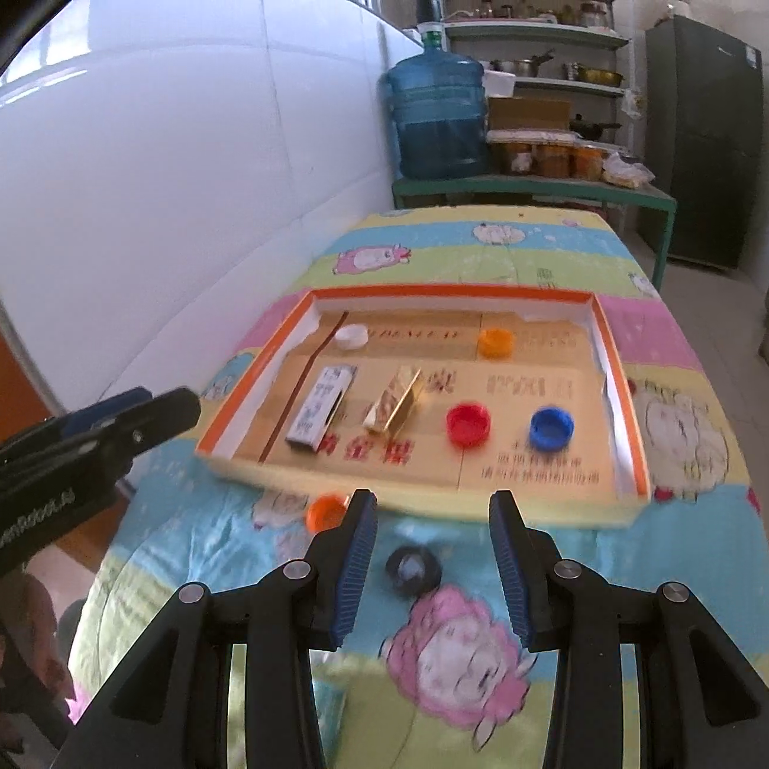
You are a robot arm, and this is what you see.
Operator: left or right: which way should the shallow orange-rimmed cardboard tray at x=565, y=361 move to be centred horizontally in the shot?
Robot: left
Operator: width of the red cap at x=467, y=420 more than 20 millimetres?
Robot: yes
